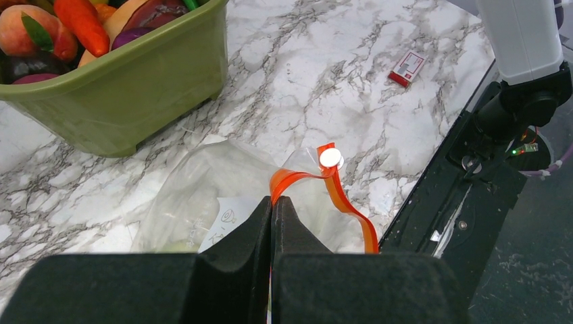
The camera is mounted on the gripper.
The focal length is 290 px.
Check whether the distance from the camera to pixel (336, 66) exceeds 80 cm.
Nope.
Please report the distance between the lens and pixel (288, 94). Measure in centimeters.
Roughly 46.4 cm from the viewpoint.
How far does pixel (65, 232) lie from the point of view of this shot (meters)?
Looks like 0.346 m.
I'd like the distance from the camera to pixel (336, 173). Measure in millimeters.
About 208 mm from the camera.
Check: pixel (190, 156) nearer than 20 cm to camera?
Nope.
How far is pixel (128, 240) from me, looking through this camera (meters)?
The depth is 0.349 m.
